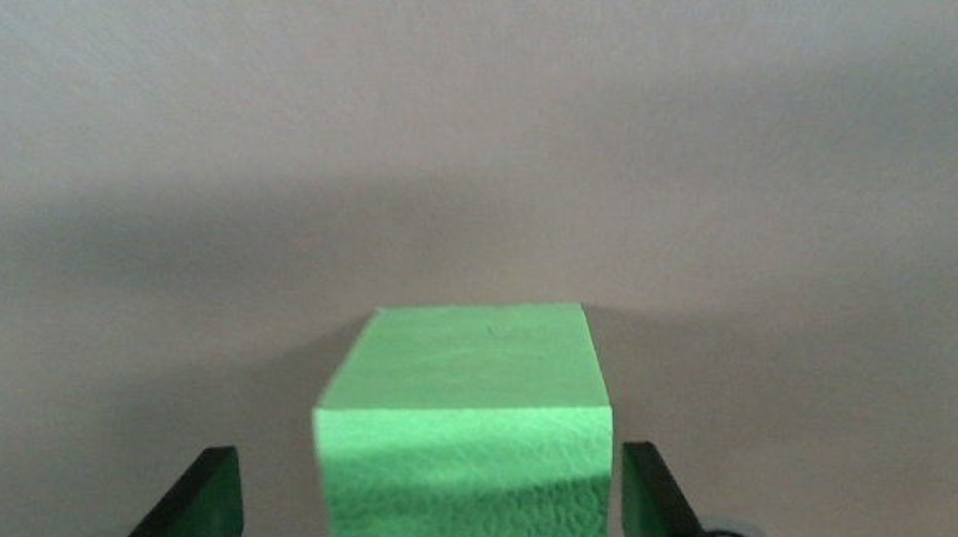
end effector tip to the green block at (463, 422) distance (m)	0.05
